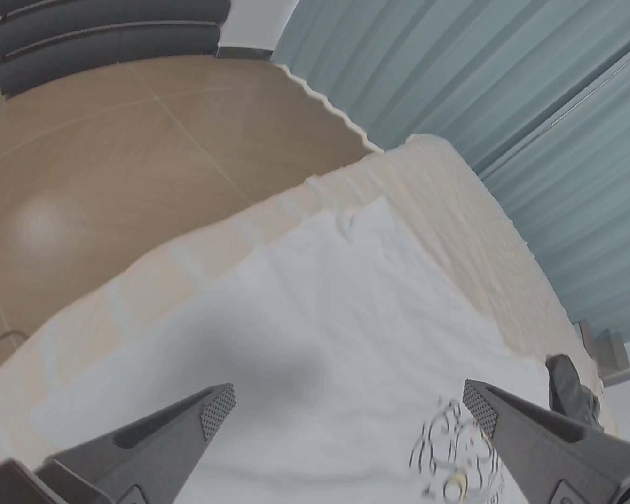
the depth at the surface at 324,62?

Approximately 138.1 centimeters.

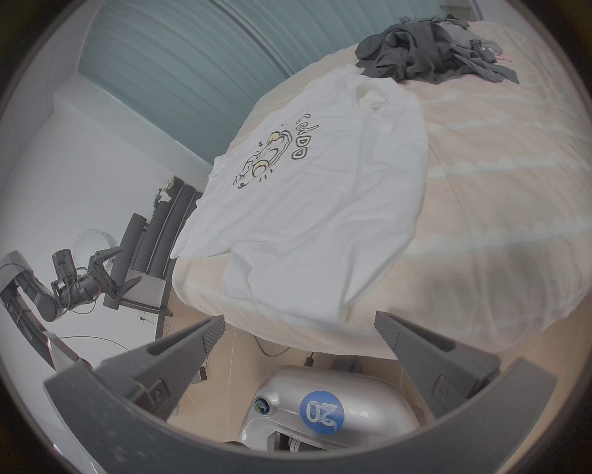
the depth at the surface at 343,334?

Approximately 13.5 centimeters.

